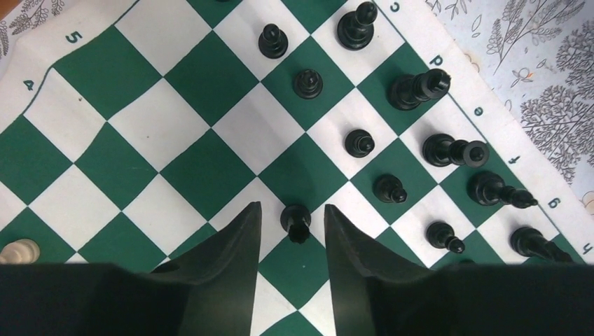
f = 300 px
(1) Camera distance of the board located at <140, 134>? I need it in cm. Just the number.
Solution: 17
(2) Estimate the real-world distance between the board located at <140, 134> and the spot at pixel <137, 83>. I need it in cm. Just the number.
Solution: 3
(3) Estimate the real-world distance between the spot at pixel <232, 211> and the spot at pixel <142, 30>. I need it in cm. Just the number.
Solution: 11
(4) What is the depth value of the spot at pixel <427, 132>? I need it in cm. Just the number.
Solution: 17
